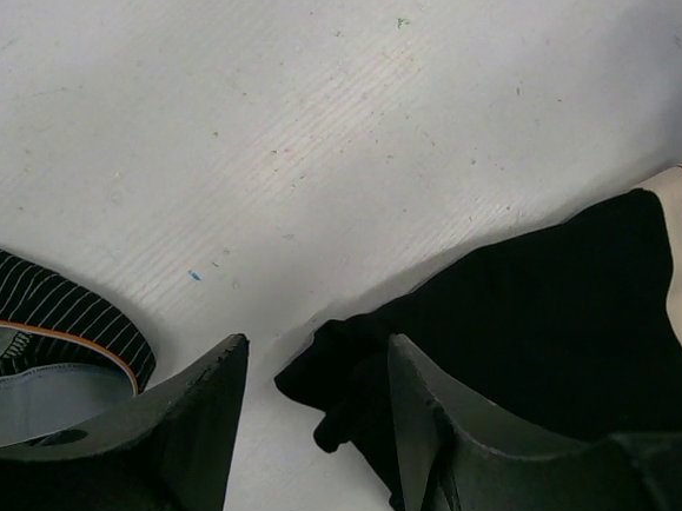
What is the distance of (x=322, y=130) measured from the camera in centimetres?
22.1

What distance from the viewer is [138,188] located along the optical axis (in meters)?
0.209

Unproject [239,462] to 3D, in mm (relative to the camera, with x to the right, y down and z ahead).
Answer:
(-49, 101, 220)

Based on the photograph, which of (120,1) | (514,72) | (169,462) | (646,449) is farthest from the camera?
(514,72)

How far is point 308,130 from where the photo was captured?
0.723ft

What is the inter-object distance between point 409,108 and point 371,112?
0.019 meters

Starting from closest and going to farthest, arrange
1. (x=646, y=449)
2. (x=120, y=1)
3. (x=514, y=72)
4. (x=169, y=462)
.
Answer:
(x=646, y=449)
(x=169, y=462)
(x=120, y=1)
(x=514, y=72)

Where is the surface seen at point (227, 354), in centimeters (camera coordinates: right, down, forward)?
(-3.0, 2.6, 11.9)

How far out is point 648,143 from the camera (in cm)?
25.2

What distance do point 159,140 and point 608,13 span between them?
241 millimetres

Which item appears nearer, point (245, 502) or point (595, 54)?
point (245, 502)

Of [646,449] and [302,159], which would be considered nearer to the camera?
[646,449]

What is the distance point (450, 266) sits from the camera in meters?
0.229

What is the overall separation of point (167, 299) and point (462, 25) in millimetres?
197

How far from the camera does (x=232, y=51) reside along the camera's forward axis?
213 millimetres

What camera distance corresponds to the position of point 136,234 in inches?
8.23

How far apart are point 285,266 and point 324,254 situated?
20 millimetres

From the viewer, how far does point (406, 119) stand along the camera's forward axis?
0.749 feet

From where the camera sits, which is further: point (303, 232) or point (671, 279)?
point (671, 279)

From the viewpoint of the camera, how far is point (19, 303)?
182mm

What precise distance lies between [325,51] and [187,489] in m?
0.197

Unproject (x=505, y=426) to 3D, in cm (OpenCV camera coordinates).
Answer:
(2.8, 2.9, 7.6)

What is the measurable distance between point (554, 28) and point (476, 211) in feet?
0.343
